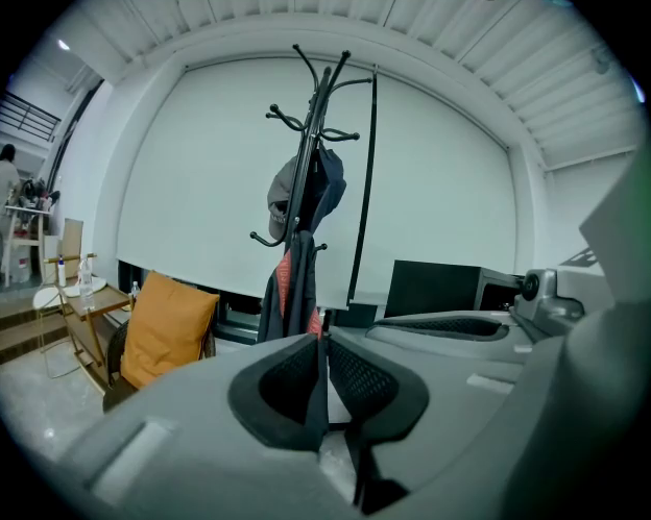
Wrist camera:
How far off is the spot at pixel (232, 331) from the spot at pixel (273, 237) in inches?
30.7 in
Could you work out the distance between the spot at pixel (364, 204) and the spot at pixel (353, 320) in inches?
35.8 in
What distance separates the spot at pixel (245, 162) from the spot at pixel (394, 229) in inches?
35.7 in
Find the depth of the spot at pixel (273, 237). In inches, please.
20.6 in
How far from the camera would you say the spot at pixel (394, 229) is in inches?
32.6 in
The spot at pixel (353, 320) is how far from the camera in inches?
48.9 in
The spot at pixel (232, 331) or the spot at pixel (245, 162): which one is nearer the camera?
the spot at pixel (245, 162)
